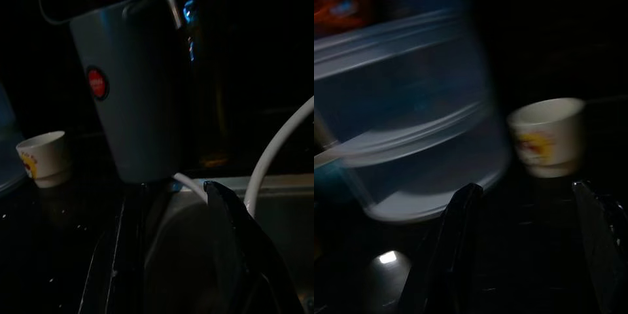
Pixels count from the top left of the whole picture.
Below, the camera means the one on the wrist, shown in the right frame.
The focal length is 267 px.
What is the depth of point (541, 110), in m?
0.382
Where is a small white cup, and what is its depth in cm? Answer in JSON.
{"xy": [551, 137], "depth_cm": 33.4}
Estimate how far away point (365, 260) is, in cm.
32.0
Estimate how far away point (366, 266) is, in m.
0.310
